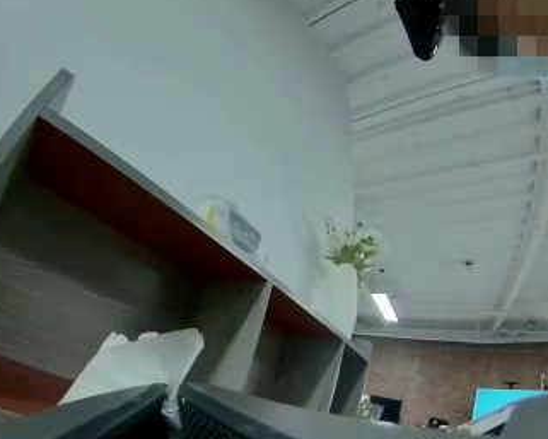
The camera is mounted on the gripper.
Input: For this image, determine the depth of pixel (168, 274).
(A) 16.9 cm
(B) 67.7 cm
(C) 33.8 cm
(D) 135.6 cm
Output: C
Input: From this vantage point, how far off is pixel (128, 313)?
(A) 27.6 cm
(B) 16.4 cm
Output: A
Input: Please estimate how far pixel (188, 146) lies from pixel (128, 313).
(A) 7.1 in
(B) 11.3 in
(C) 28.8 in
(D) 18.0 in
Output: B
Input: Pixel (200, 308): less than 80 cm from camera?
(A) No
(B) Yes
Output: B
